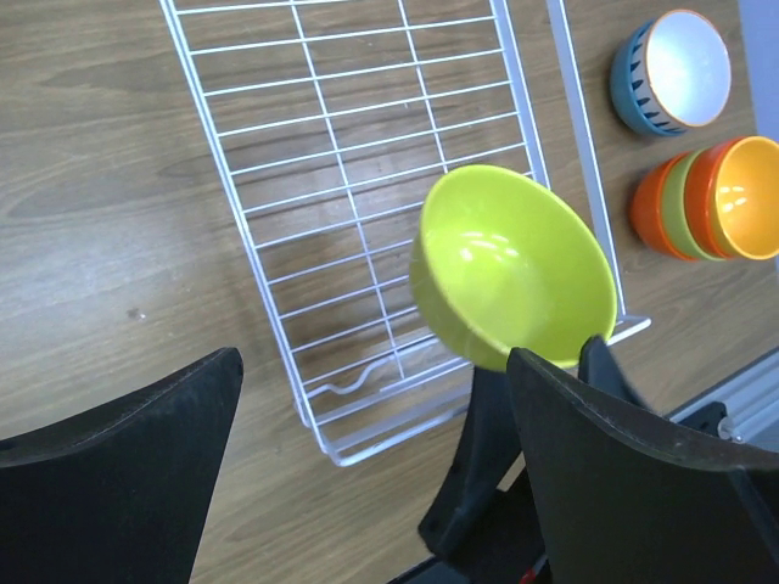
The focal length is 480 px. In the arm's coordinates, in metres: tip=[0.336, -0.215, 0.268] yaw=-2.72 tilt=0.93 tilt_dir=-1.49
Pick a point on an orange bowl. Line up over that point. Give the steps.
Orange bowl: at (648, 200)
Where the gripper would land: (280, 324)
Gap right in the image ≈ 0.375 m
Gap up in the image ≈ 0.107 m
Image right, in the arm's axes = (cos(yaw), sin(yaw)) = (cos(-2.72), sin(-2.72)) = (-0.912, -0.409)
Image up, in the arm's axes = (-sin(yaw), cos(yaw)) = (0.409, -0.912)
Move = gap right · image right + gap up · image up = 0.375 · (-0.912, -0.409) + 0.107 · (0.409, -0.912) = (-0.298, -0.251) m
Target = tip + move = (0.336, -0.215) + (-0.298, -0.251) = (0.038, -0.466) m
Distance to move = √((-0.298)² + (-0.251)²) = 0.390 m
Already lined up (within 0.02 m)? 0.390 ≥ 0.02, so no
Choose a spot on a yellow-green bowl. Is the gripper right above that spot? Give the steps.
Yellow-green bowl: at (509, 270)
Where the gripper would land: (280, 324)
Gap right in the image ≈ 0.120 m
Gap up in the image ≈ 0.031 m
Image right, in the arm's axes = (cos(yaw), sin(yaw)) = (cos(-2.72), sin(-2.72)) = (-0.912, -0.409)
Image up, in the arm's axes = (-sin(yaw), cos(yaw)) = (0.409, -0.912)
Move = gap right · image right + gap up · image up = 0.120 · (-0.912, -0.409) + 0.031 · (0.409, -0.912) = (-0.097, -0.077) m
Target = tip + move = (0.336, -0.215) + (-0.097, -0.077) = (0.239, -0.292) m
Distance to move = √((-0.097)² + (-0.077)²) = 0.124 m
Lined up (within 0.02 m)? 0.124 ≥ 0.02, so no
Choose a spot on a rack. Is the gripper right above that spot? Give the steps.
Rack: at (336, 106)
Where the gripper would land: (280, 324)
Gap right in the image ≈ 0.065 m
Gap up in the image ≈ 0.171 m
Image right, in the arm's axes = (cos(yaw), sin(yaw)) = (cos(-2.72), sin(-2.72)) = (-0.912, -0.409)
Image up, in the arm's axes = (-sin(yaw), cos(yaw)) = (0.409, -0.912)
Move = gap right · image right + gap up · image up = 0.065 · (-0.912, -0.409) + 0.171 · (0.409, -0.912) = (0.011, -0.183) m
Target = tip + move = (0.336, -0.215) + (0.011, -0.183) = (0.347, -0.398) m
Distance to move = √(0.011² + (-0.183)²) = 0.183 m
Lined up (within 0.02 m)? 0.183 ≥ 0.02, so no
